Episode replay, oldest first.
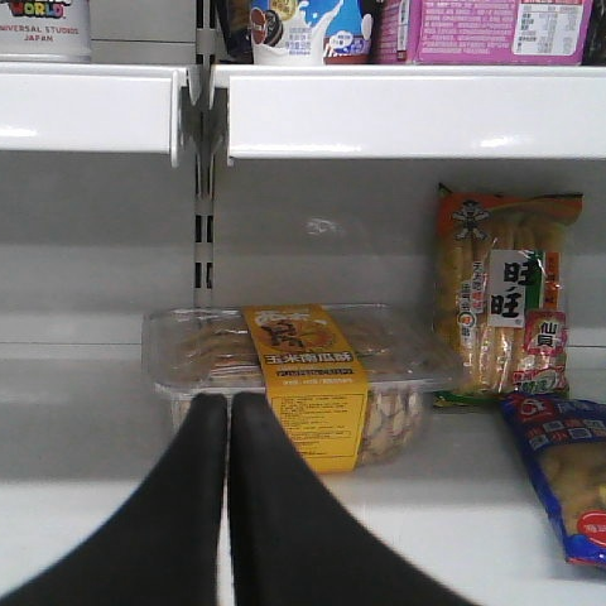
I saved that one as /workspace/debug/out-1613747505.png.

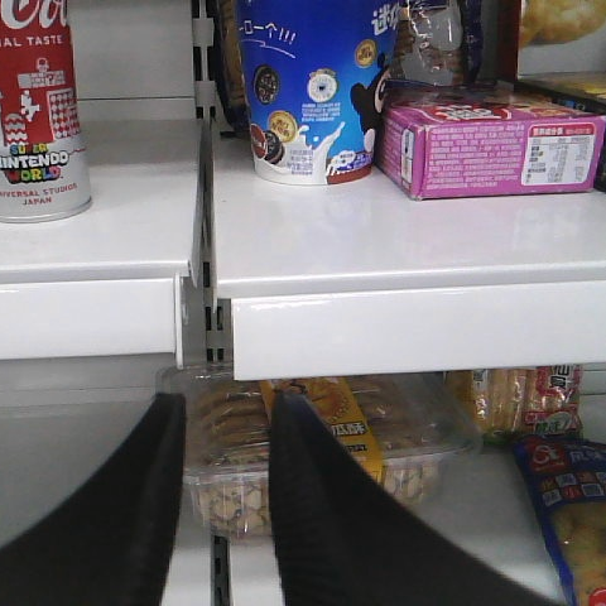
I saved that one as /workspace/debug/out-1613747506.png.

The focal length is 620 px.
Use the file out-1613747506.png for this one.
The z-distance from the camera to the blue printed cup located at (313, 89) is 31.1 cm.
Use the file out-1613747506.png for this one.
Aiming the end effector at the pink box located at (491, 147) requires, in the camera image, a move up.
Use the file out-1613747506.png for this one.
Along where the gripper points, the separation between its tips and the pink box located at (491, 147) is 18.9 cm.
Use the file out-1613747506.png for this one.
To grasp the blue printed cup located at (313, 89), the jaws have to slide right.
